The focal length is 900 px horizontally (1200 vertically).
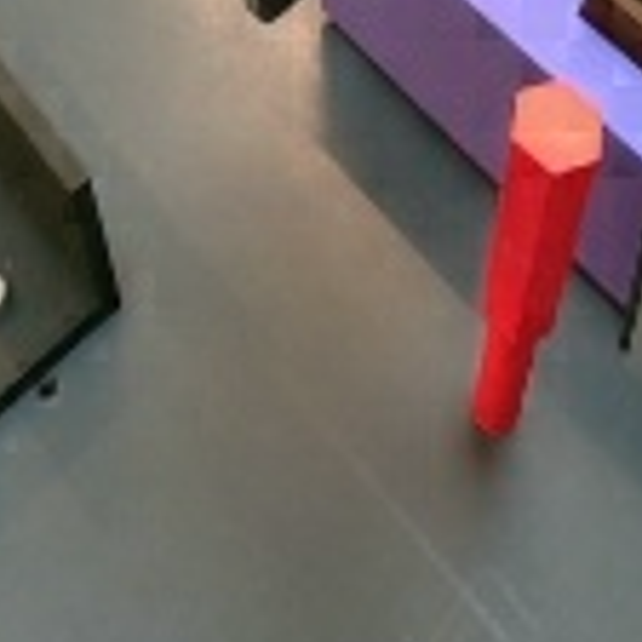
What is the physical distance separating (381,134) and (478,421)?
0.096 meters

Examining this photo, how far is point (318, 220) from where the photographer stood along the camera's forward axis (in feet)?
1.036

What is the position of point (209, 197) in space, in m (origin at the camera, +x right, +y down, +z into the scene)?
(-0.039, -0.033, 0.320)

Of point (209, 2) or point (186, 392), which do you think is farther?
point (209, 2)

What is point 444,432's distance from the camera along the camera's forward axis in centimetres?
28.0

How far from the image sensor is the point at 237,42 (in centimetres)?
35.2

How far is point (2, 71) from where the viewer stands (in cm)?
27.9

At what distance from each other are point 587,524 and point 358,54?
0.164m

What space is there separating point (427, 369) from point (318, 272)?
4.6cm

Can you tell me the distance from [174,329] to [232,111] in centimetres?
7.4

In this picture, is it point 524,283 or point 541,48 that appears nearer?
point 524,283

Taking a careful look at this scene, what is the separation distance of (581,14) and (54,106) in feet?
0.627

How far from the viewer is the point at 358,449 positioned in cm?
27.8

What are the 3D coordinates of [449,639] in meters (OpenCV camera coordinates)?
(0.037, 0.068, 0.252)

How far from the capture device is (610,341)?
0.959 feet

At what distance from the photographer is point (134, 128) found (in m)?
0.334

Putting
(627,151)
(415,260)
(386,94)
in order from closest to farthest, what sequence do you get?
(627,151) < (415,260) < (386,94)

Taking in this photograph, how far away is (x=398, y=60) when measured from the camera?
33.0 cm

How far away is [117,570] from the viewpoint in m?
0.263

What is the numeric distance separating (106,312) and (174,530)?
6.2cm

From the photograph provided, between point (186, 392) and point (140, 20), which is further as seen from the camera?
point (140, 20)

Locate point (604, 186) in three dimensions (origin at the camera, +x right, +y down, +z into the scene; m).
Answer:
(0.089, -0.032, 0.274)

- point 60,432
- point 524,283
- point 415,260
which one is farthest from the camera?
point 415,260
